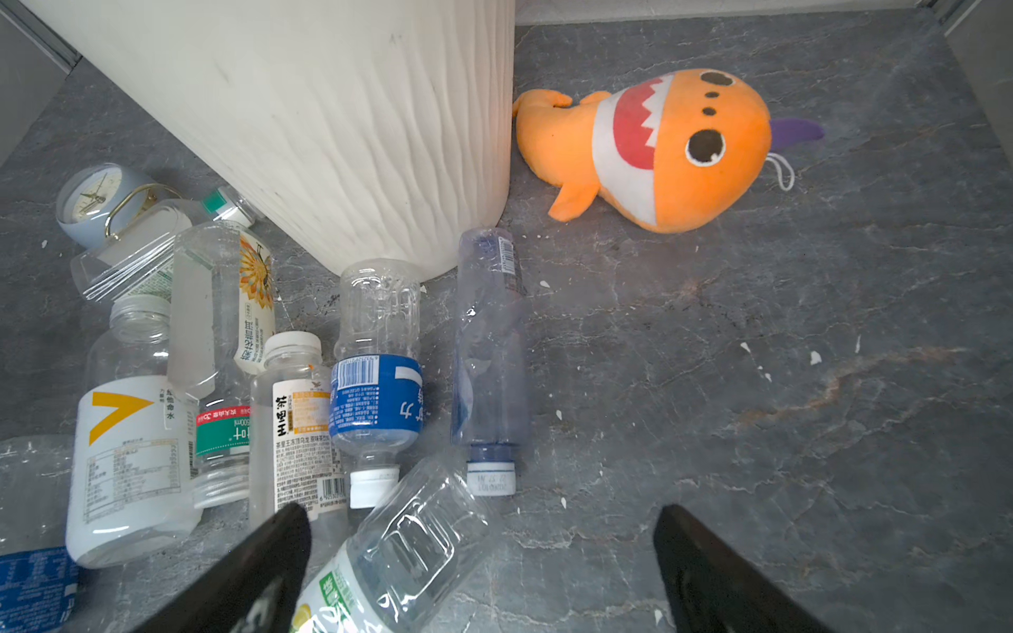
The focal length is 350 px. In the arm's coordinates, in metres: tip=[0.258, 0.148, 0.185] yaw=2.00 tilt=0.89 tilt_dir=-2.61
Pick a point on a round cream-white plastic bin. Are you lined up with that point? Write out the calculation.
Round cream-white plastic bin: pixel (340, 126)
Where the gripper would land if lowered straight down: (510, 497)
Error right in the image ~ -0.068 m
Error up in the image ~ 0.156 m
Image right, in the arm's axes = (cos(yaw), sin(yaw)) = (cos(2.00), sin(2.00)) = (-0.416, 0.909)
Image up, in the arm's axes = (-sin(yaw), cos(yaw)) = (-0.909, -0.416)
Move = error right * image right + error up * image up = -0.068 * (-0.416, 0.909) + 0.156 * (-0.909, -0.416) = (-0.114, -0.127) m
New position = tip + move = (0.258, 0.148) + (-0.114, -0.127) = (0.144, 0.021) m
Length of the move = sqrt((-0.114)**2 + (-0.127)**2) = 0.171 m
Lined up (within 0.02 m)? 0.171 >= 0.02, so no
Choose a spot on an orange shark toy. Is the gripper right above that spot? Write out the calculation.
Orange shark toy: pixel (675, 180)
Where the gripper would land if lowered straight down: (510, 497)
Error right in the image ~ 0.125 m
Error up in the image ~ 0.189 m
Image right, in the arm's axes = (cos(yaw), sin(yaw)) = (cos(2.00), sin(2.00)) = (-0.416, 0.909)
Image up, in the arm's axes = (-sin(yaw), cos(yaw)) = (-0.909, -0.416)
Move = error right * image right + error up * image up = 0.125 * (-0.416, 0.909) + 0.189 * (-0.909, -0.416) = (-0.224, 0.035) m
New position = tip + move = (0.258, 0.148) + (-0.224, 0.035) = (0.034, 0.183) m
Length of the move = sqrt((-0.224)**2 + 0.035**2) = 0.227 m
Lined up (within 0.02 m)? 0.227 >= 0.02, so no
